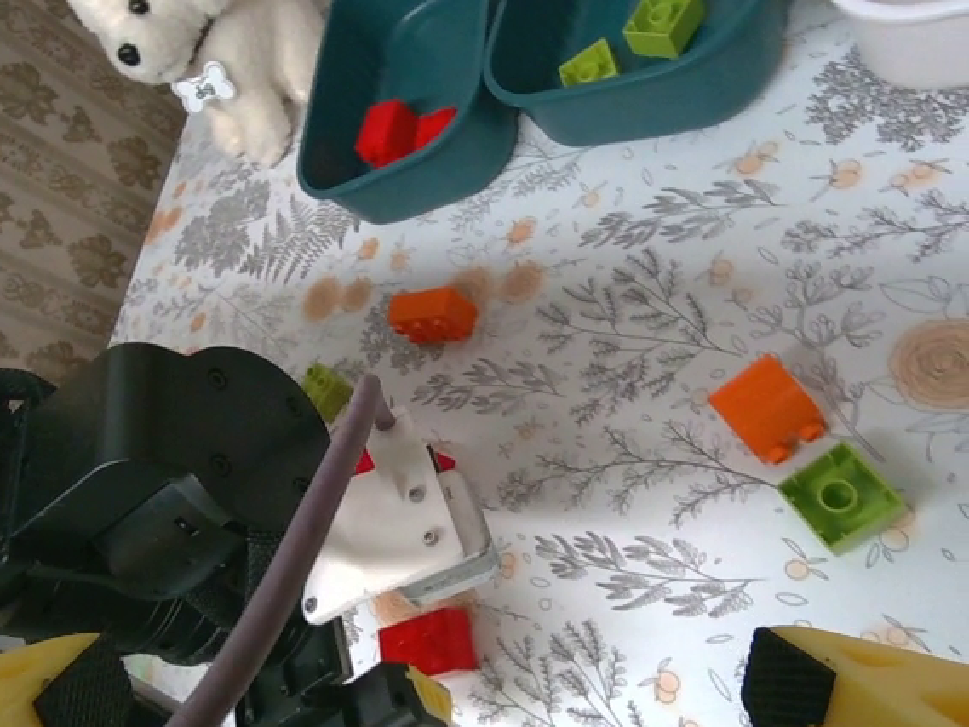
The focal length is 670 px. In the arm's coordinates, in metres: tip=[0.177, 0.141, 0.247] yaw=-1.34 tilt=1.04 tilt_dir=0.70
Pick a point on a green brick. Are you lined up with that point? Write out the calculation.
Green brick: pixel (845, 503)
Where the gripper would land if lowered vertically: (793, 692)
Gap right in the picture ≈ 0.038 m
Gap up in the picture ≈ 0.066 m
Picture right, in the arm's axes = (cos(yaw), sin(yaw)) = (cos(-1.34), sin(-1.34)) = (0.229, -0.973)
Picture up, in the arm's axes = (-sin(yaw), cos(yaw)) = (0.973, 0.229)
Move = gap right · picture right + gap up · picture up = 0.038 · (0.229, -0.973) + 0.066 · (0.973, 0.229) = (0.073, -0.022) m
New position = tip + move = (0.177, 0.141) + (0.073, -0.022) = (0.250, 0.119) m
Distance to move = √(0.073² + (-0.022)²) = 0.076 m
Lined up (within 0.02 m)? 0.076 ≥ 0.02, so no
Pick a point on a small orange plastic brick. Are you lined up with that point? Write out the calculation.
Small orange plastic brick: pixel (762, 404)
Where the gripper would land if lowered vertically: (793, 692)
Gap right in the picture ≈ 0.019 m (measured parallel to the ground, though from here the point appears left of the landing spot)
Gap up in the picture ≈ 0.112 m
Picture right, in the arm's axes = (cos(yaw), sin(yaw)) = (cos(-1.34), sin(-1.34)) = (0.229, -0.973)
Picture up, in the arm's axes = (-sin(yaw), cos(yaw)) = (0.973, 0.229)
Move = gap right · picture right + gap up · picture up = 0.019 · (0.229, -0.973) + 0.112 · (0.973, 0.229) = (0.113, 0.007) m
New position = tip + move = (0.177, 0.141) + (0.113, 0.007) = (0.290, 0.148) m
Distance to move = √(0.113² + 0.007²) = 0.113 m
Lined up (within 0.02 m)? 0.113 ≥ 0.02, so no
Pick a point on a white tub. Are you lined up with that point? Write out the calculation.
White tub: pixel (913, 41)
Where the gripper would land if lowered vertically: (793, 692)
Gap right in the picture ≈ 0.110 m
Gap up in the picture ≈ 0.241 m
Picture right, in the arm's axes = (cos(yaw), sin(yaw)) = (cos(-1.34), sin(-1.34)) = (0.229, -0.973)
Picture up, in the arm's axes = (-sin(yaw), cos(yaw)) = (0.973, 0.229)
Move = gap right · picture right + gap up · picture up = 0.110 · (0.229, -0.973) + 0.241 · (0.973, 0.229) = (0.260, -0.052) m
New position = tip + move = (0.177, 0.141) + (0.260, -0.052) = (0.437, 0.089) m
Distance to move = √(0.260² + (-0.052)²) = 0.265 m
Lined up (within 0.02 m)? 0.265 ≥ 0.02, so no
